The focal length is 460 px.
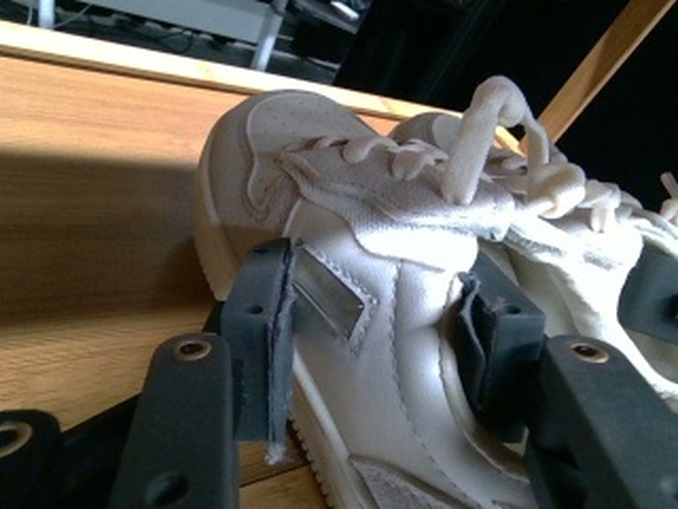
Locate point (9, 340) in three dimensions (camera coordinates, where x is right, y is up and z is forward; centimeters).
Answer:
(-8.1, -2.1, 11.0)

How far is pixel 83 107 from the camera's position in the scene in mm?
180

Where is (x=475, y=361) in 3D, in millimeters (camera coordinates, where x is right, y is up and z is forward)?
(23, -18, 79)

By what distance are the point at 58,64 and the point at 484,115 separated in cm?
18.4

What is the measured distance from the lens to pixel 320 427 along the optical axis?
94 millimetres

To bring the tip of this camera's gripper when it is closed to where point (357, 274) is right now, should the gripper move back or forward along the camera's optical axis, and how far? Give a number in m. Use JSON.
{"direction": "back", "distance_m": 0.023}

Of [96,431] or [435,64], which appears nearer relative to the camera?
[96,431]

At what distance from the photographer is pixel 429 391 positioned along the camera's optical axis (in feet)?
0.270

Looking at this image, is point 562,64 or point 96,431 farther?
point 562,64

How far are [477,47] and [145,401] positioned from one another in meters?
1.505

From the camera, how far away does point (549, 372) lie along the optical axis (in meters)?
0.070

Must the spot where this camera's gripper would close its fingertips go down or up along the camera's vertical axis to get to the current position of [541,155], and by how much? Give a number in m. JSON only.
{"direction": "up", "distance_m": 0.035}

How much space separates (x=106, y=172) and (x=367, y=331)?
0.124 meters

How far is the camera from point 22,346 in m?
0.111

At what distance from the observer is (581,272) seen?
10.9 cm

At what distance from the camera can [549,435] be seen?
0.070 m

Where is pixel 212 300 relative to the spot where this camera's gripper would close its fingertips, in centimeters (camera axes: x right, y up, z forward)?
(-4.6, -0.7, 3.2)

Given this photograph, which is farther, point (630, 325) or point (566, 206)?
point (630, 325)

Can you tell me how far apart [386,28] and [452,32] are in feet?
0.728

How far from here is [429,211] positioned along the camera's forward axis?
0.092 m

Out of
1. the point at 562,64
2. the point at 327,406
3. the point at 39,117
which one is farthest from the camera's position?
the point at 562,64

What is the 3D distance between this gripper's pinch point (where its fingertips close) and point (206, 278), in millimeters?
62

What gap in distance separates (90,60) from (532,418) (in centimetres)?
21.6

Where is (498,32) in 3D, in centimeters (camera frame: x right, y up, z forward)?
(44.9, 62.3, 130.1)

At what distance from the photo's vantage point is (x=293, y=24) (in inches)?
76.51

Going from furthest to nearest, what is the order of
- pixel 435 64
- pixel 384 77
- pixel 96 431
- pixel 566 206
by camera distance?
pixel 384 77
pixel 435 64
pixel 566 206
pixel 96 431

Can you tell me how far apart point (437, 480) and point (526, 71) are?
1375mm
